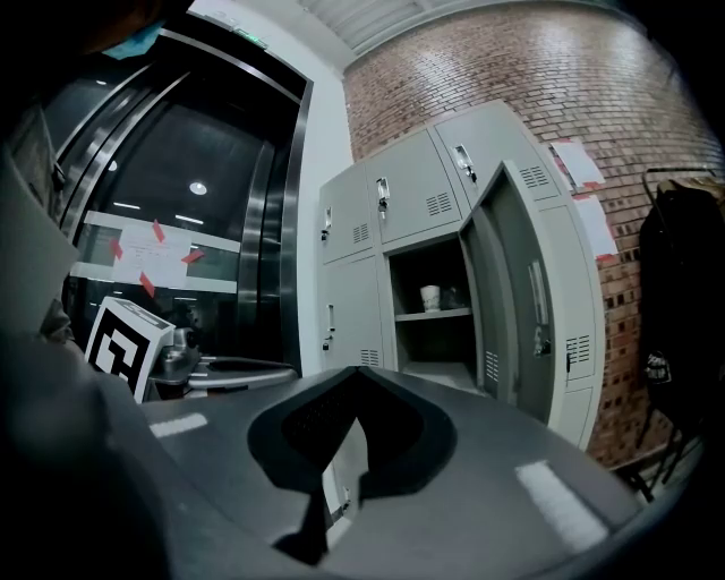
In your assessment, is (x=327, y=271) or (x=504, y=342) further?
(x=327, y=271)

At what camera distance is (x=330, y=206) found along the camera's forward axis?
743mm

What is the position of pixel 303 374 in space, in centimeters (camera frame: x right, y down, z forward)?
(-23.4, 35.3, 61.2)

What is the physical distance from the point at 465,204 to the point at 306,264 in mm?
631

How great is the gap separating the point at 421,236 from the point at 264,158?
102.1 cm

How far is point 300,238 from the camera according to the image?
2.368 feet

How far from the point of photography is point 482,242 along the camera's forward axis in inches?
12.01

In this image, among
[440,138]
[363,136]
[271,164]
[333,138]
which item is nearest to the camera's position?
[440,138]

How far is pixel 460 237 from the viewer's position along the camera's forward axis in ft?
1.345

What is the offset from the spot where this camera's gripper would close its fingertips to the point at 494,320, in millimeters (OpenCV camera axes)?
(271, 17, 182)

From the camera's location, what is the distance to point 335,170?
3.308ft

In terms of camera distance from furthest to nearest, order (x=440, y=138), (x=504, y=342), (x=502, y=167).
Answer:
(x=440, y=138), (x=504, y=342), (x=502, y=167)

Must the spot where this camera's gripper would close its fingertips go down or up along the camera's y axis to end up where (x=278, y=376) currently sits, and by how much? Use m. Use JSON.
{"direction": "down", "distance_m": 0.031}

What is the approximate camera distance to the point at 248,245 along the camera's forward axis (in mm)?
696

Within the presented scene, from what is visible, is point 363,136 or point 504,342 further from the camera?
point 363,136

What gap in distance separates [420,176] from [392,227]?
20.0 centimetres

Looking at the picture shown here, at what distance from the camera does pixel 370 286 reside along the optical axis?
57.1 cm

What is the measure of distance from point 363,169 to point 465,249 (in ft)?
1.775

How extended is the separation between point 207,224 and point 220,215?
0.073 m

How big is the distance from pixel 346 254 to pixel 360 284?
0.144m

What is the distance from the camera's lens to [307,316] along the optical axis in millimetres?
685

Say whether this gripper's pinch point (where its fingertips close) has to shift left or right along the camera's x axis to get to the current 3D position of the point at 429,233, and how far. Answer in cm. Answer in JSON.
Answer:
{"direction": "right", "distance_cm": 20.5}

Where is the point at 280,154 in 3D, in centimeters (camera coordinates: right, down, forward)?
(-47.4, -75.8, 79.3)

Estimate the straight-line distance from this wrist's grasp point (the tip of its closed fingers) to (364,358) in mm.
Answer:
491

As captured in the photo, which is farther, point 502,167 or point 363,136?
point 363,136

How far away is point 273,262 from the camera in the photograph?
638 millimetres

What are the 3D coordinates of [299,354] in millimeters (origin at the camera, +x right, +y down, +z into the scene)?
(-236, 260, 598)
